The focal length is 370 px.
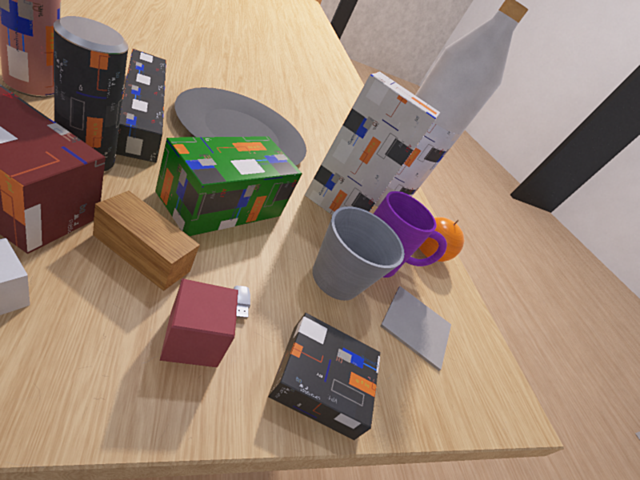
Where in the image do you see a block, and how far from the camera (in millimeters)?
[200, 324], 257 millimeters

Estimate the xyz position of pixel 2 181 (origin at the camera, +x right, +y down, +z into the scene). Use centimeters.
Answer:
(-21.9, -4.0, 25.1)

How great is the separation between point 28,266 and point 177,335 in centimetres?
13.7

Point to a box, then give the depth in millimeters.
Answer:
(370, 146), 449 millimeters

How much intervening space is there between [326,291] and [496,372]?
0.768 ft

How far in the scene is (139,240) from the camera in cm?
30.0

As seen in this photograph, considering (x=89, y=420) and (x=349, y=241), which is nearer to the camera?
(x=89, y=420)

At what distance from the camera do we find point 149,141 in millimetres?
407

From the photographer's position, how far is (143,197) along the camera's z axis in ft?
1.26

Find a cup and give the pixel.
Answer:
(365, 241)

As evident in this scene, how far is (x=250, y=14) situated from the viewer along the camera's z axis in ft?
3.42

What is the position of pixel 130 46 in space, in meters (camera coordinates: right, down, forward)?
(-0.309, -0.315, 0.595)

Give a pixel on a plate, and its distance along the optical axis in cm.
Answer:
(237, 119), 57.8 cm

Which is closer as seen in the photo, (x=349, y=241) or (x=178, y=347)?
(x=178, y=347)

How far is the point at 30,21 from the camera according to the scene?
1.185ft

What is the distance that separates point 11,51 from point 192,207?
25.6 centimetres

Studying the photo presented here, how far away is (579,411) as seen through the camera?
1.45 meters

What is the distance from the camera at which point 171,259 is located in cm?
29.8

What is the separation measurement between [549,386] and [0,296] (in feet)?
5.80

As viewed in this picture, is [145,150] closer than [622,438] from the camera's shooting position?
Yes

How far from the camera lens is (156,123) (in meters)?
0.41
